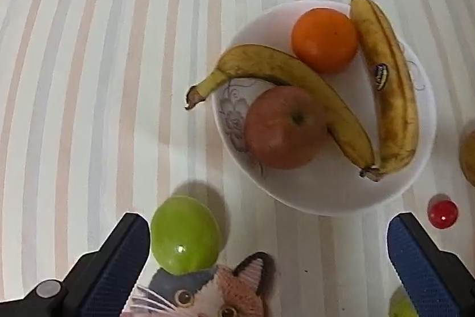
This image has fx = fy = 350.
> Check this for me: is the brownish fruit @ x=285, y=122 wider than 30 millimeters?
Yes.
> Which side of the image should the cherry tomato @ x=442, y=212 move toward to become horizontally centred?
Left.
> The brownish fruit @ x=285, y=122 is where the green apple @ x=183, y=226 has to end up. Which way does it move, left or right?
Right.
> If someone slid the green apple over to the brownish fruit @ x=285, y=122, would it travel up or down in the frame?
Up.
